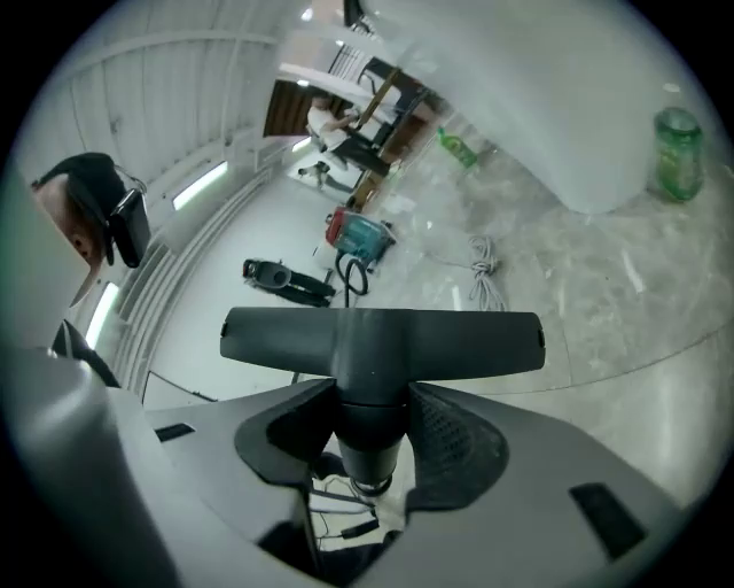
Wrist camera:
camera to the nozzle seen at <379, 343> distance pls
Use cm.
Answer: About 9.2 cm.
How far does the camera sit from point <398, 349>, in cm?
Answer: 9.2 cm, roughly.
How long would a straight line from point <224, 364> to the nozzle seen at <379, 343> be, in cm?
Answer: About 355.5 cm, straight-line.
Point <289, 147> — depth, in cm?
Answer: It's 365.3 cm away.
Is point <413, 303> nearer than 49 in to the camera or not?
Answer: Yes.
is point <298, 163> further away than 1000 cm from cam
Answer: No.
